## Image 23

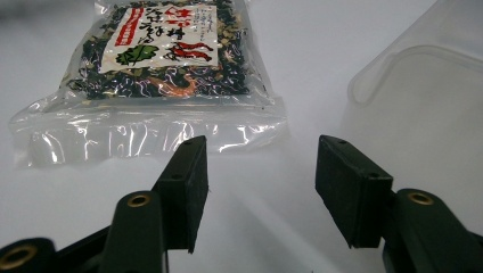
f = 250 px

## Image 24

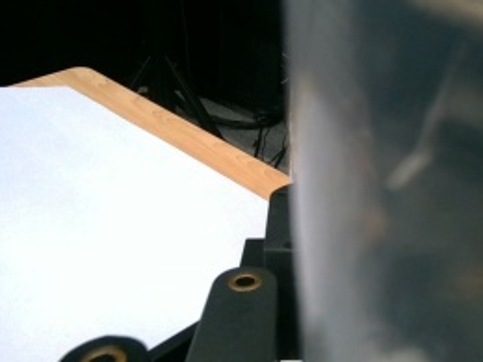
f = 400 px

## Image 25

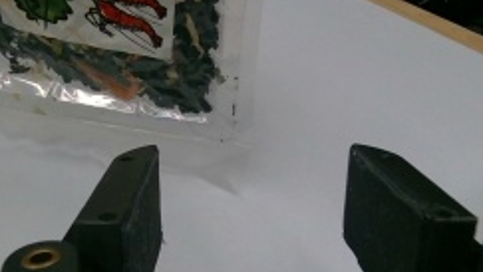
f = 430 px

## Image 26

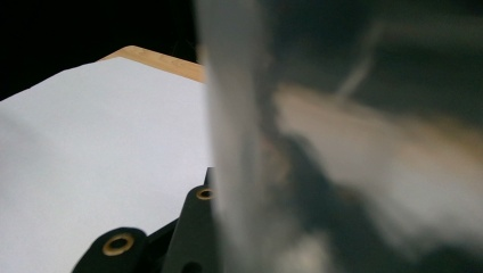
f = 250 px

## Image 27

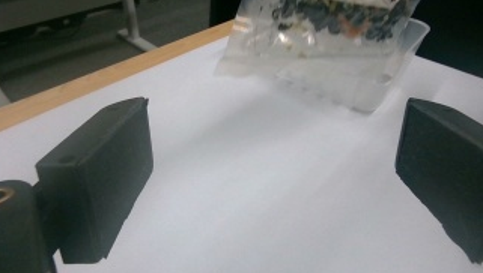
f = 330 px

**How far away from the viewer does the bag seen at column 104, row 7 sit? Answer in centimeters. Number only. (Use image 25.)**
24.8

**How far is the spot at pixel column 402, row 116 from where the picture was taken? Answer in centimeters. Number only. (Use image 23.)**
18.4

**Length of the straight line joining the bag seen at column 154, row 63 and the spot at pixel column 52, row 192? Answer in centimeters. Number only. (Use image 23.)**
11.9

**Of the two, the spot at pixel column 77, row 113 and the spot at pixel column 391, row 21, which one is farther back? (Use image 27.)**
spot at pixel column 77, row 113

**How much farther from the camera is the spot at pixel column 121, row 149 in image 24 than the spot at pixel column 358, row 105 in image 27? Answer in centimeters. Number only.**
9.4

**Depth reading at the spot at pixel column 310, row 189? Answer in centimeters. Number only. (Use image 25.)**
27.6

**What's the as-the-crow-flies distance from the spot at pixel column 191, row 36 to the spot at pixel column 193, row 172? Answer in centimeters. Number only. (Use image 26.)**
139.7

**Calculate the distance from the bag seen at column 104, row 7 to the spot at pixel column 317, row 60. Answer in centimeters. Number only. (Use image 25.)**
20.7

